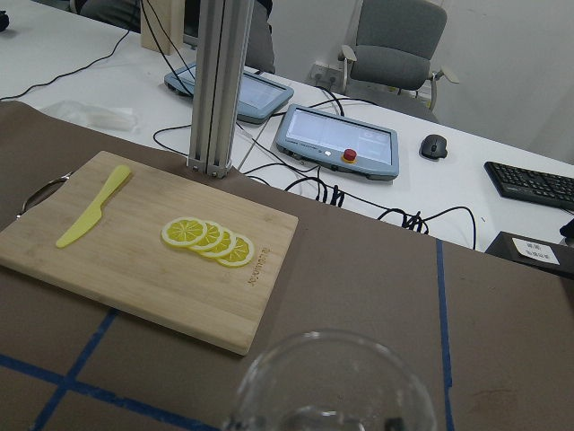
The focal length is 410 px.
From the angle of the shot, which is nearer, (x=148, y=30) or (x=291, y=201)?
(x=291, y=201)

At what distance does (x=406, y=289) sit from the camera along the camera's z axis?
23.34 inches

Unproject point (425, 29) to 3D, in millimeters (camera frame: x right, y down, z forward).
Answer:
(689, -927, 2079)

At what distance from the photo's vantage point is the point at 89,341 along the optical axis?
0.44 metres

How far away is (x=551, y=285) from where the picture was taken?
26.22 inches

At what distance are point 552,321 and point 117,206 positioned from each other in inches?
25.44

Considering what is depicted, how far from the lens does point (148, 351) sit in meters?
0.45

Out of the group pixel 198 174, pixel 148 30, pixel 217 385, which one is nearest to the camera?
pixel 217 385

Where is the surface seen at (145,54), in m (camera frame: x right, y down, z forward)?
(-0.419, -0.471, 1.222)

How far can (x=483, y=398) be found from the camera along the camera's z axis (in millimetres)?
490

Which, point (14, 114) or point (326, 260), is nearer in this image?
point (326, 260)

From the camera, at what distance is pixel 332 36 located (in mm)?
2368

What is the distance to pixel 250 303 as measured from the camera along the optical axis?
49.7cm

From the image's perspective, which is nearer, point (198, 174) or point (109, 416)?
point (109, 416)

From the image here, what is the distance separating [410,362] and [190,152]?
1.449 ft

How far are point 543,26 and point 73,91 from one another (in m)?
2.26

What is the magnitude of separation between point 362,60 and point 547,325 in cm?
178.3

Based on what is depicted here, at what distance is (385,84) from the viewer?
2.22 meters

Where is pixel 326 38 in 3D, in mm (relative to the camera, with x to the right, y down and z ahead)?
(223, -1009, 2381)

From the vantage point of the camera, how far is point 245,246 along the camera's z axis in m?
0.56

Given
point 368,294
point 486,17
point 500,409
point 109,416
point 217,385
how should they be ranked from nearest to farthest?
point 109,416 < point 217,385 < point 500,409 < point 368,294 < point 486,17

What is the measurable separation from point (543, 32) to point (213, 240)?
2.35 metres

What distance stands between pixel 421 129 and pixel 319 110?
33.5 cm
